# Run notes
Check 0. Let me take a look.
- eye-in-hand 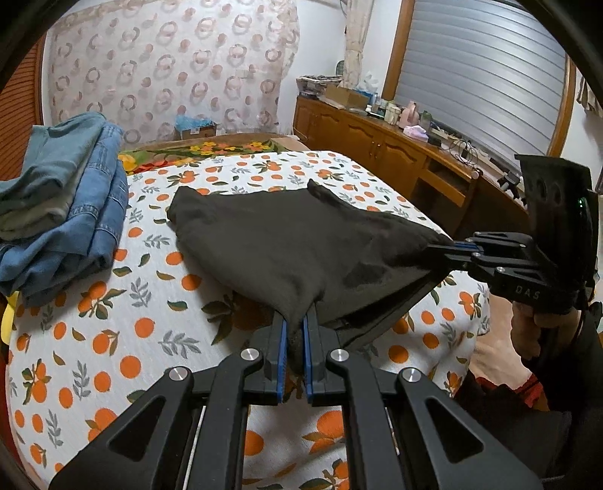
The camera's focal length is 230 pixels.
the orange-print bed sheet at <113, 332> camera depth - 0.15 metres
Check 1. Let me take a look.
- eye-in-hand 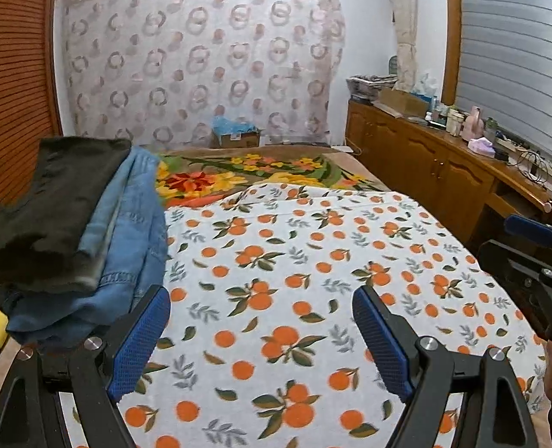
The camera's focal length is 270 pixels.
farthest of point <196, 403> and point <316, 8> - Point <316, 8>
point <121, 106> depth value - 1.60 metres
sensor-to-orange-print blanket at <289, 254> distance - 0.35 metres
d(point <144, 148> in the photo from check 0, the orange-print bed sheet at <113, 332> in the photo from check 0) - 1.32 metres
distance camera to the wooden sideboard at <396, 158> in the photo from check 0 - 1.28 metres
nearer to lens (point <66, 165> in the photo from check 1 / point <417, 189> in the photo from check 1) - Point <66, 165> in the photo from check 1
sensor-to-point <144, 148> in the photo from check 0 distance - 1.03 metres
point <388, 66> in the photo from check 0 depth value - 1.35 metres
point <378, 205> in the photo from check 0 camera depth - 0.37 metres
